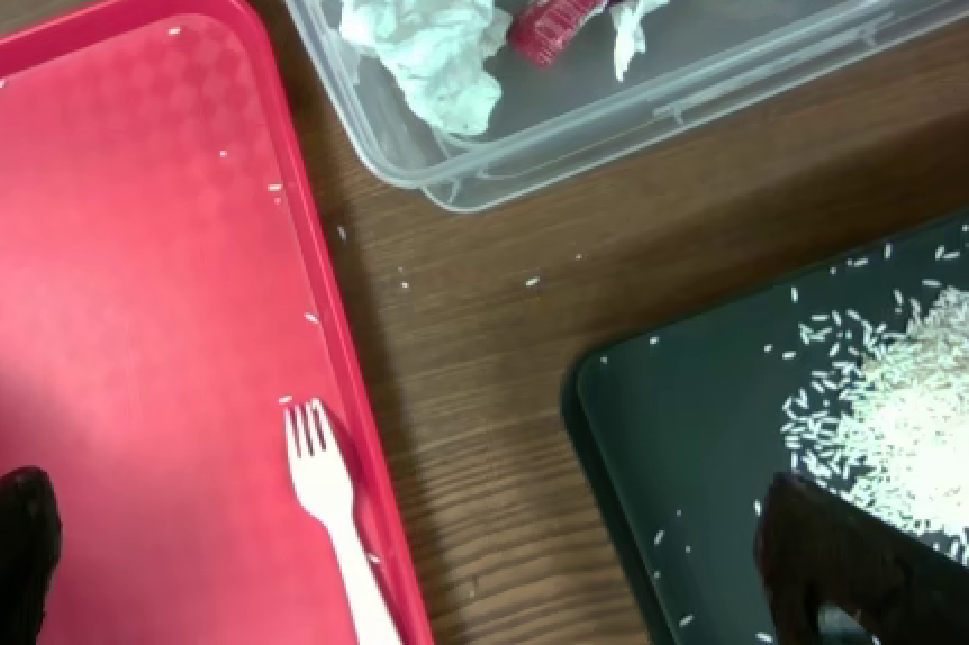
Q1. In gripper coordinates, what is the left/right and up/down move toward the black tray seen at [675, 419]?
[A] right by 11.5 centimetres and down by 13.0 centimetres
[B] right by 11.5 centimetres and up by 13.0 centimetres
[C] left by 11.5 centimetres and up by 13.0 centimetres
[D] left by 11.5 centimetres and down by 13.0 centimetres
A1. [A]

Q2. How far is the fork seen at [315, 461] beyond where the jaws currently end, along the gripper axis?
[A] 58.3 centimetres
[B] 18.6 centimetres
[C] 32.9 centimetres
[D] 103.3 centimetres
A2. [B]

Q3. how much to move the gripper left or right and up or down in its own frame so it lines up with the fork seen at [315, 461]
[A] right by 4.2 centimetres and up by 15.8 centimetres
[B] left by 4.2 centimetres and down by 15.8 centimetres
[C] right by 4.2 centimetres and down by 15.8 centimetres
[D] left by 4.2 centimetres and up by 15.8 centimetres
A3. [B]

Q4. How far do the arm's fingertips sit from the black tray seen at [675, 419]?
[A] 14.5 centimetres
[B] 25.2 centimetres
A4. [B]

